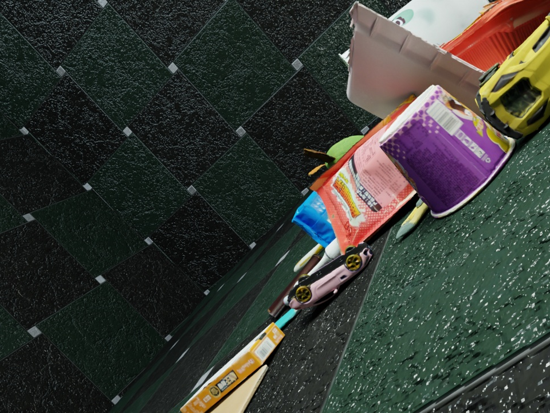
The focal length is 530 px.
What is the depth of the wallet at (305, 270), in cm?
87.3
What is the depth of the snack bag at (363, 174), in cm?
68.7
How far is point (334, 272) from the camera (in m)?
0.63
